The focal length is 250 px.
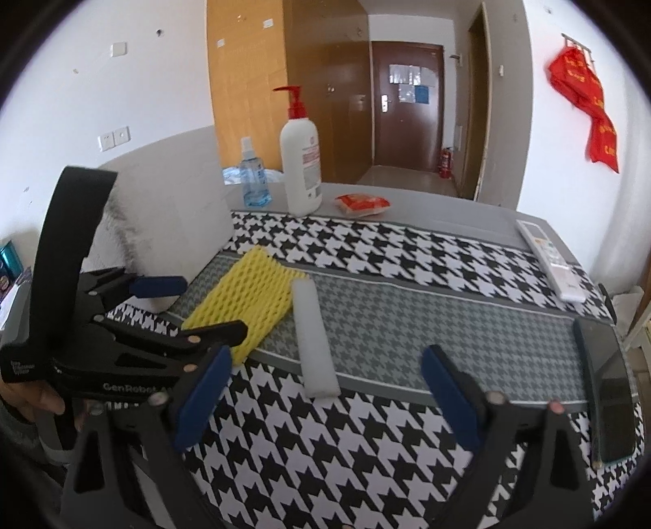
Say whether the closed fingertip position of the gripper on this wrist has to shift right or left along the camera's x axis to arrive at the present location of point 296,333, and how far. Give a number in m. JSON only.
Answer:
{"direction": "left", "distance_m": 0.025}

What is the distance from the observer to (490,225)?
0.33 meters

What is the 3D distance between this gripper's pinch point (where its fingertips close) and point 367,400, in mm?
54

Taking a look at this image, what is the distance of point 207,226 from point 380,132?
12.036 feet

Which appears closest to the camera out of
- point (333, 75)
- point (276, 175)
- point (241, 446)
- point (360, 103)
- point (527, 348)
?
point (241, 446)

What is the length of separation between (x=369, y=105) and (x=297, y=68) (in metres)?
2.15

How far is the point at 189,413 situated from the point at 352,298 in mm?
176

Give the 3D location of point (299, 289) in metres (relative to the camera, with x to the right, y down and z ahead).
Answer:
(-0.023, 0.011, 0.214)

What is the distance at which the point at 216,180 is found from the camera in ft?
0.90

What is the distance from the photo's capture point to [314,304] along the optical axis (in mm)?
204

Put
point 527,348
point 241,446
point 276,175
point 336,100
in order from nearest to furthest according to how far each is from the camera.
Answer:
point 241,446 → point 527,348 → point 276,175 → point 336,100

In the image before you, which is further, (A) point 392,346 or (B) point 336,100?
(B) point 336,100

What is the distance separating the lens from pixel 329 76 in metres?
1.50

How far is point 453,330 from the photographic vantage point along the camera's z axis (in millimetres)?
186

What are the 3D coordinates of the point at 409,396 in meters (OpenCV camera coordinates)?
(0.055, 0.080, 0.146)

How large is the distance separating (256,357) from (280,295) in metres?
0.06

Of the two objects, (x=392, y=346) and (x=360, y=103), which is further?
(x=360, y=103)

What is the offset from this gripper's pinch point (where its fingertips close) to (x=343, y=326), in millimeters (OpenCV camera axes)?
(13, 4, 70)

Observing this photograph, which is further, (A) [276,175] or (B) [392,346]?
(A) [276,175]

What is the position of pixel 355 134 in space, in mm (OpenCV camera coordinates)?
(325, -1570, 2423)

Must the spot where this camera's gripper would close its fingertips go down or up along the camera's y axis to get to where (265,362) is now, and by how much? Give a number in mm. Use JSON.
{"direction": "down", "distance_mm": 27}

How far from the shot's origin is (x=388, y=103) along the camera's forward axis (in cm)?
285.0

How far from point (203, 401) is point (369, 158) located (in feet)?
12.20

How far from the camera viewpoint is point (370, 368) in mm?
167

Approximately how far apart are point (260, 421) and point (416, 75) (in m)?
3.89

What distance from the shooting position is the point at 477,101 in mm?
1641

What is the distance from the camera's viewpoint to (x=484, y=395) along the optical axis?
0.07 metres
